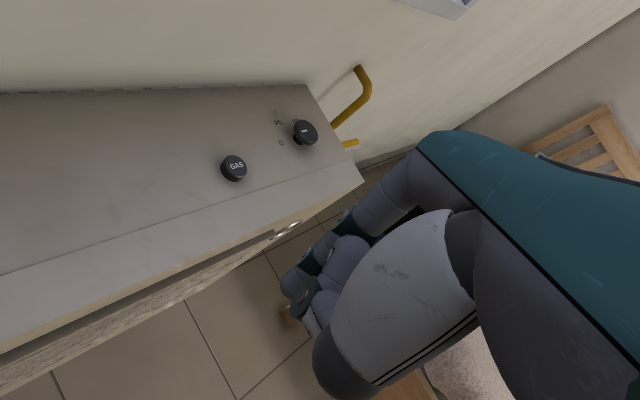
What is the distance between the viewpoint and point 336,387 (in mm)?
96

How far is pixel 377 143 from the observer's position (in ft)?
4.96

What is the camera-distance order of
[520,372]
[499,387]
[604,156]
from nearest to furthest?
[520,372], [499,387], [604,156]

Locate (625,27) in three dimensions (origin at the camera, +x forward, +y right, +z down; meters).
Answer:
(2.087, 1.715, -0.968)

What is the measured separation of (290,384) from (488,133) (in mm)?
2206

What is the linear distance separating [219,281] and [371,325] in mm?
1241

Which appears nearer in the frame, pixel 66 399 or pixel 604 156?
pixel 66 399

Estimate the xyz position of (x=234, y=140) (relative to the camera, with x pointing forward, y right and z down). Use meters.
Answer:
(0.429, -0.099, -0.069)

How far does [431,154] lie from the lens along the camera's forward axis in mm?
115

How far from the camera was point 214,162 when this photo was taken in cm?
39.6

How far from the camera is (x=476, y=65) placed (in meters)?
1.15

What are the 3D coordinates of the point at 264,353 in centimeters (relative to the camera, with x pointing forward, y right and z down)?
(124.1, -18.5, 51.2)

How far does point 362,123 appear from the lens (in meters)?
1.05

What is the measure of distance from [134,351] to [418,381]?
0.79 metres

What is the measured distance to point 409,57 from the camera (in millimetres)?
741

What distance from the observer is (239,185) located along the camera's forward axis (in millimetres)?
404

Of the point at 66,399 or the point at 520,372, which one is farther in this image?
the point at 66,399

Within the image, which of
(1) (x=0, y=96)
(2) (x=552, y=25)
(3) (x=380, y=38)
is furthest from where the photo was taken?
(2) (x=552, y=25)

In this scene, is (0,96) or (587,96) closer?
(0,96)

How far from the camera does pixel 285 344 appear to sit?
1.31 metres

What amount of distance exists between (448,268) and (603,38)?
2796mm

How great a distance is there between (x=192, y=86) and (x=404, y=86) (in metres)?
0.63

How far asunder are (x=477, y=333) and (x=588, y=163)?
182.9cm
